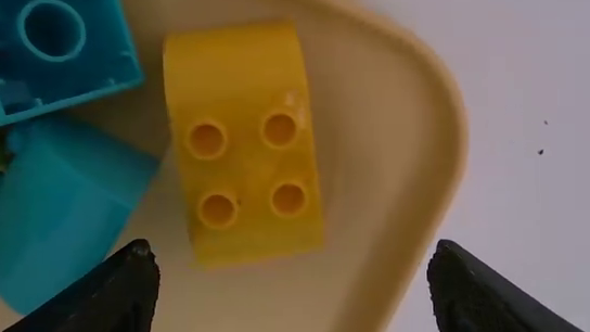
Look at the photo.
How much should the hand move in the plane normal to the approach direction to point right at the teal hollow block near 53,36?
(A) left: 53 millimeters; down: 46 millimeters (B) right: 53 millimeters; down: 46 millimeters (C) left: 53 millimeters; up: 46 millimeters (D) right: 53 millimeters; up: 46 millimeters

C

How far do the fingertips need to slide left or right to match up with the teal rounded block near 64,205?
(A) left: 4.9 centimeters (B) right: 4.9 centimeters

A

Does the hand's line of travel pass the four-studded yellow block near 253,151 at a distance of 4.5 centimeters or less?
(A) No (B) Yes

B

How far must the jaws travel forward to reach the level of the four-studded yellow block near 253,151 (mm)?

13 millimeters

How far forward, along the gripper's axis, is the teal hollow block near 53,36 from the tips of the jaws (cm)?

2.2 centimeters

